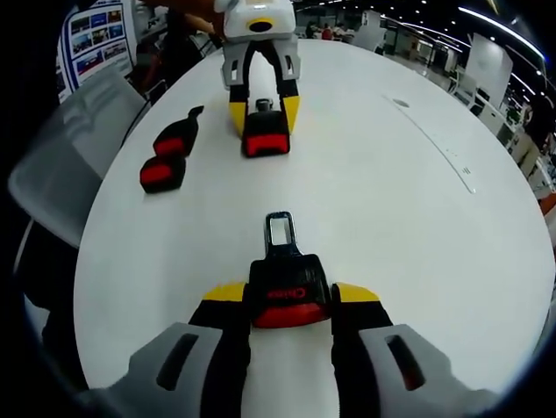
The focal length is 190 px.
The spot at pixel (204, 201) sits 17.6 cm from the camera.
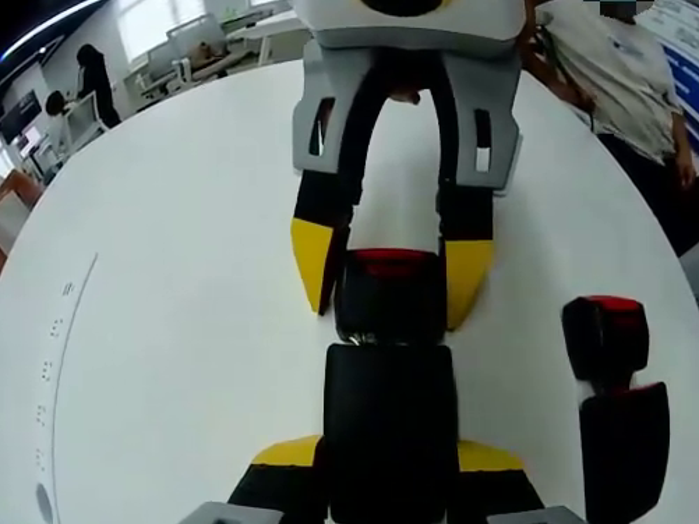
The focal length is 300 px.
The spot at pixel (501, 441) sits 10.7 cm from the camera.
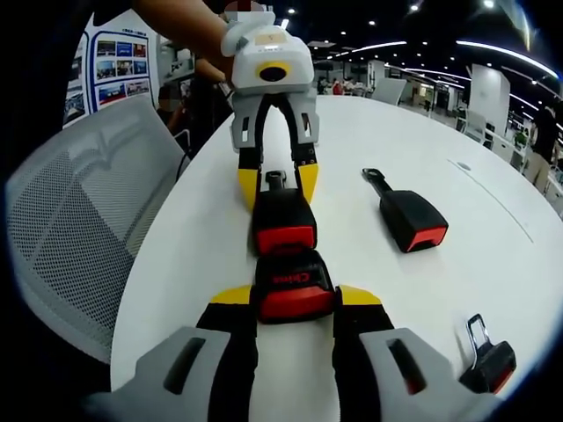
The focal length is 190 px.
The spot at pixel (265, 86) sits 13.5 cm from the camera.
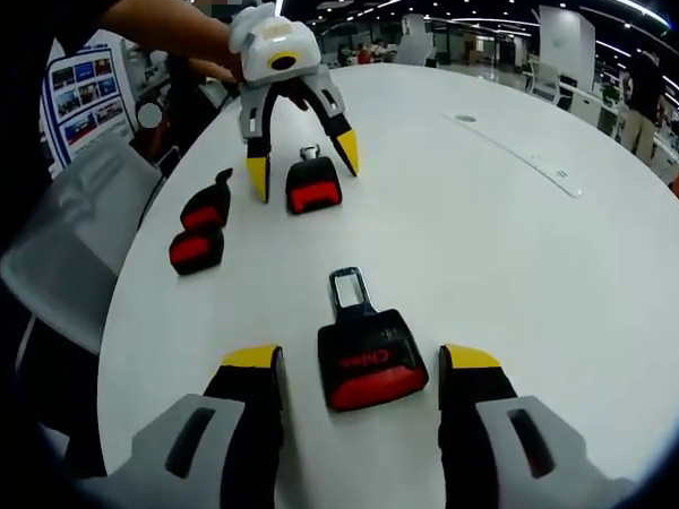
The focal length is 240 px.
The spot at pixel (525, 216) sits 18.1 cm from the camera.
